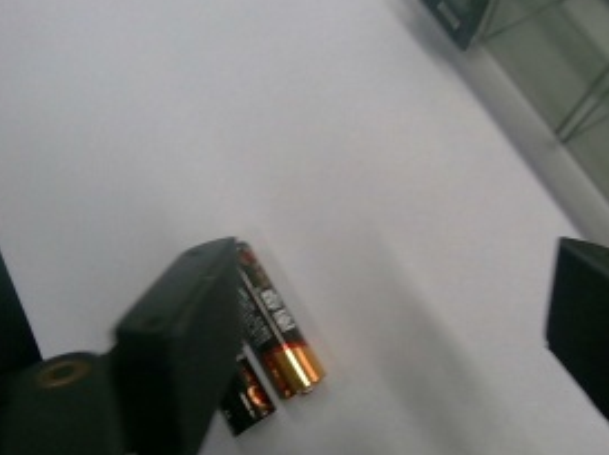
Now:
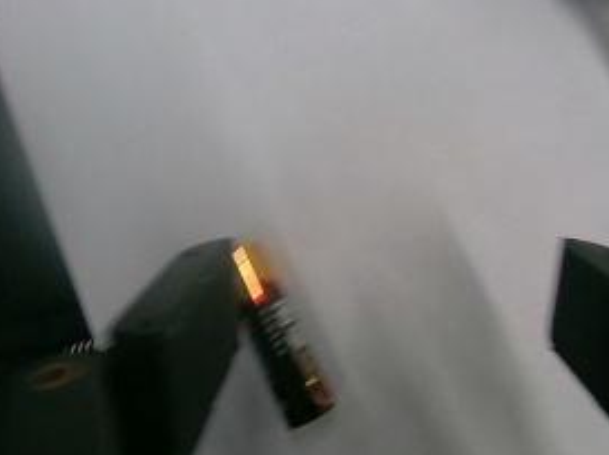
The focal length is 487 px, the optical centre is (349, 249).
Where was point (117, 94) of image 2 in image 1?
[70, 169]
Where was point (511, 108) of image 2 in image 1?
[406, 146]
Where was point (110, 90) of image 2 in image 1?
[64, 166]
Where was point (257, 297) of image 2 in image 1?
hidden
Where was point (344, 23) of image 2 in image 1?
[262, 94]
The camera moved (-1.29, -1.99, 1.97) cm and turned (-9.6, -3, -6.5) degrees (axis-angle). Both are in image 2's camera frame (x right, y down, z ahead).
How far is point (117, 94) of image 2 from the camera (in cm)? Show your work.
Same point in image 1: (70, 169)
Lens distortion: small
With the camera's turn undone = (70, 169) rotated by (9.6, 3, 6.5) degrees = (106, 55)
Parallax in y = 55 - 94 = -39 px
Pixels from centre = 55 - 249 = -194 px
Depth = (focal length * move down - pixels from centre * move ahead) / parallax = (487 * (-1.99) - (-194) * 1.97) / (-39) = (-969.13 - (-382.18)) / (-39) = -586.95 / (-39) = 15.1 cm
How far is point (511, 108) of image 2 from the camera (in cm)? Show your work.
Same point in image 1: (406, 146)
Lens distortion: small
With the camera's turn undone = (406, 146) rotated by (9.6, 3, 6.5) degrees = (452, 65)
Parallax in x = 452 - 511 = -59 px
Pixels from centre = 452 - 349 = 103 px
Depth = (focal length * move right - pixels from centre * move ahead) / parallax = (487 * (-1.29) - 103 * 1.97) / (-59) = (-628.23 - 202.91) / (-59) = -831.14 / (-59) = 14.1 cm
